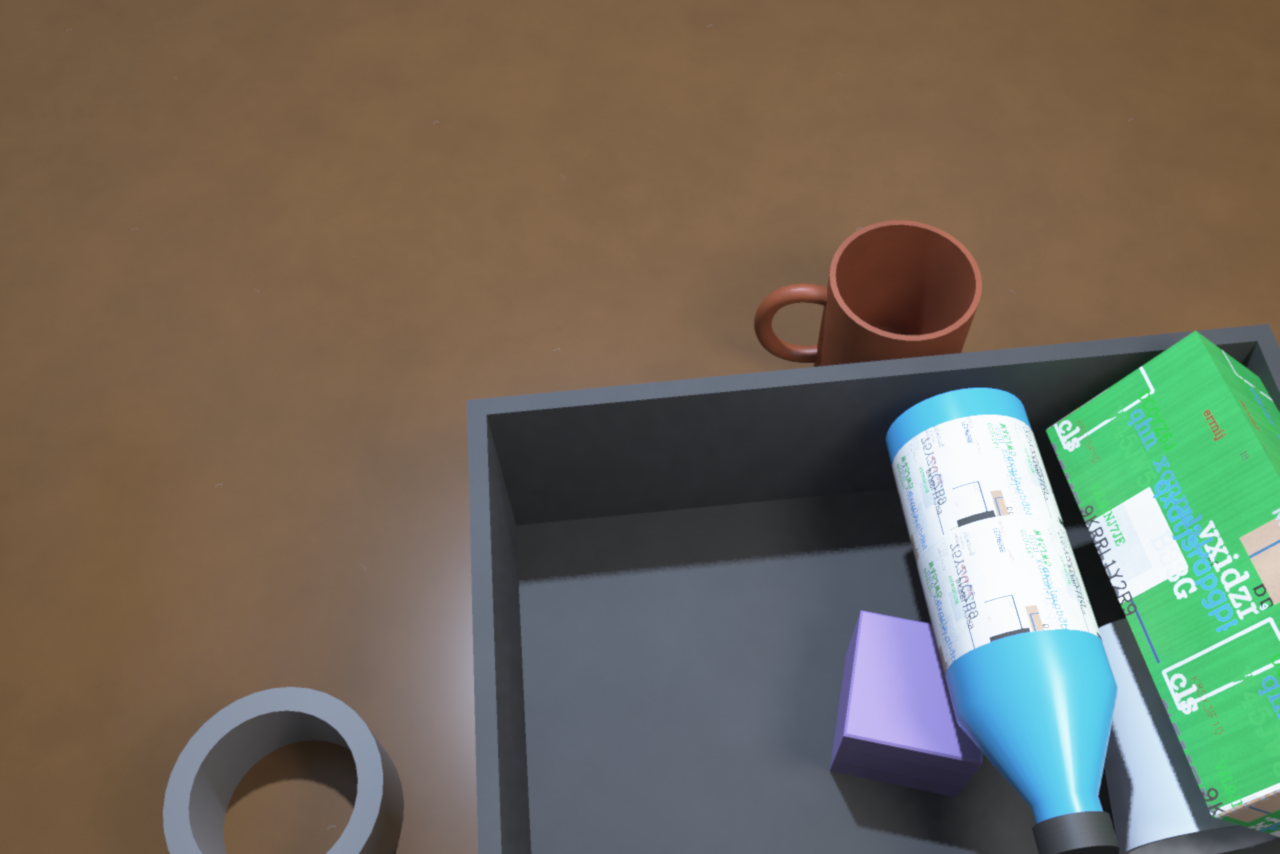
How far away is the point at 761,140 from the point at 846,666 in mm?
371

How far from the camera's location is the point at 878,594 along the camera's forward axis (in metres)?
0.632

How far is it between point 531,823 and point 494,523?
15.0 centimetres

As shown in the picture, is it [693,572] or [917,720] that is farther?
[693,572]

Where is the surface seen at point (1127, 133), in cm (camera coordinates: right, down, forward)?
(32.1, -19.3, 79.5)

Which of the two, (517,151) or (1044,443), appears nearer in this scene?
(1044,443)

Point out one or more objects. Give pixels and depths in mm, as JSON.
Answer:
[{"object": "mug", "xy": [886, 295], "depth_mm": 692}, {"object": "bottle", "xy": [1009, 608], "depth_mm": 493}]

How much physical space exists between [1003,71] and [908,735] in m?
0.498

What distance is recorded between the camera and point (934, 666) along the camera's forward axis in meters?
0.549

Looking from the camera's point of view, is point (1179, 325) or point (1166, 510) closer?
point (1166, 510)

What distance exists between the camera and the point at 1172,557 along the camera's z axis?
1.668 ft

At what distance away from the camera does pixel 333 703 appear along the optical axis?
56.4 centimetres

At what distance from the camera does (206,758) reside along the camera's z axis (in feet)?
1.820

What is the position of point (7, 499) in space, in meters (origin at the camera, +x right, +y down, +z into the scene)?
(-0.356, 0.041, 0.680)

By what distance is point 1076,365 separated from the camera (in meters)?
0.570

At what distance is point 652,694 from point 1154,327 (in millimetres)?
372

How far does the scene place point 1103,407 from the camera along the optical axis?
0.559 metres

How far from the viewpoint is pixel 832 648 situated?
24.33 inches
